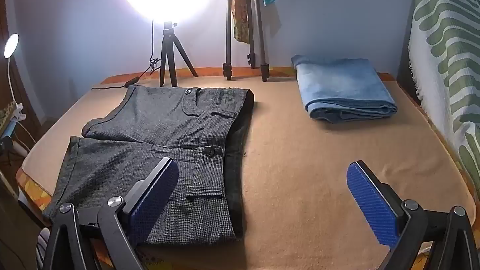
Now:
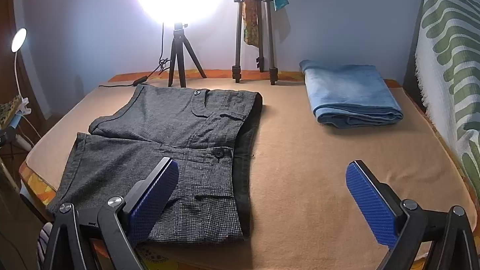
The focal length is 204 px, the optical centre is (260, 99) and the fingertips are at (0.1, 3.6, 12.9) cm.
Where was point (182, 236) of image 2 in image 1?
[174, 237]
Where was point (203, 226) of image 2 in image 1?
[195, 227]
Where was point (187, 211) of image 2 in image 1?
[178, 212]
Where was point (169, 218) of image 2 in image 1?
[161, 219]
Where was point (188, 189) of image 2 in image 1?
[179, 190]
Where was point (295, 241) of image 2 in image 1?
[290, 240]
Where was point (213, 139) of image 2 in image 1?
[204, 138]
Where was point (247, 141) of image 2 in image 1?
[239, 139]
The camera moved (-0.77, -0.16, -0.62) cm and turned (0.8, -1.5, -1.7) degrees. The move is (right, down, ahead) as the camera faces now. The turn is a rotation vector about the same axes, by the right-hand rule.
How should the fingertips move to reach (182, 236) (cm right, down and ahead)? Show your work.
Same point in image 1: (174, 237)
Lens distortion: too large to triangulate
Estimated depth ≈ 20.3 cm
Right of the camera ≈ -10.1 cm
Down from the camera ≈ 17.5 cm
Offset = (right, down, depth) - fingertips = (-10.1, 17.5, 20.3) - (0.1, 3.6, 12.9) = (-10.2, 13.9, 7.4) cm
If I closed now, would that point be between the fingertips? no
